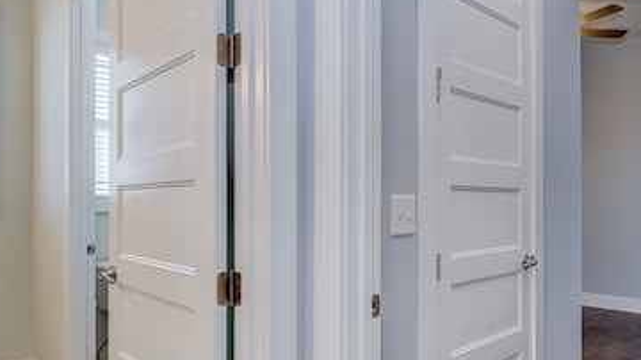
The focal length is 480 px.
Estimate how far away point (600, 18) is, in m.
3.783
